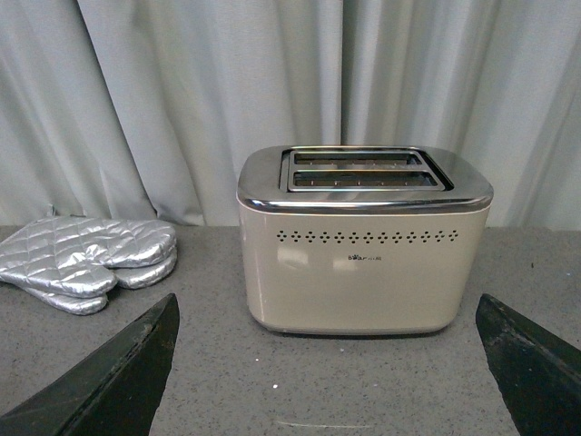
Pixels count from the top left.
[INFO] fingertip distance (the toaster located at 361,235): 242 mm
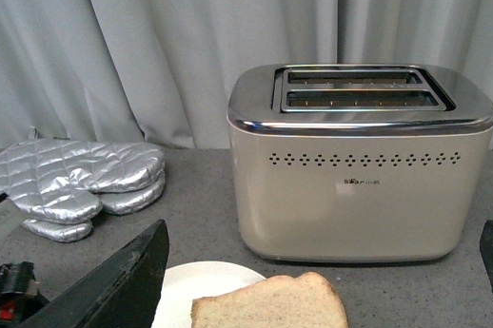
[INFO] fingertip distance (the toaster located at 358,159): 241 mm
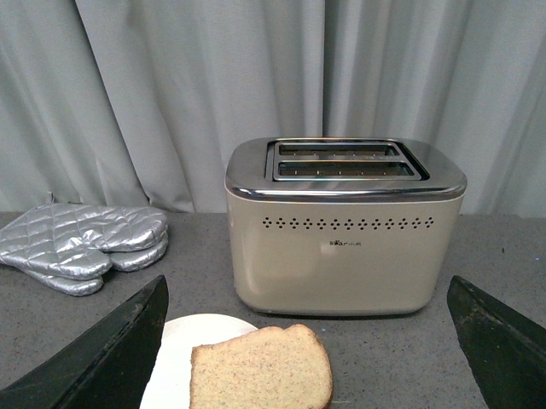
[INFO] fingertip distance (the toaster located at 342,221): 241 mm
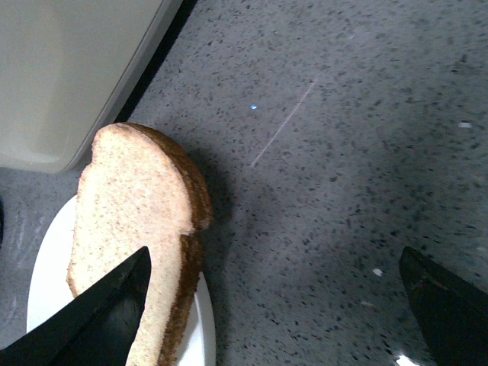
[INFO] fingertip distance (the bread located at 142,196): 80 mm
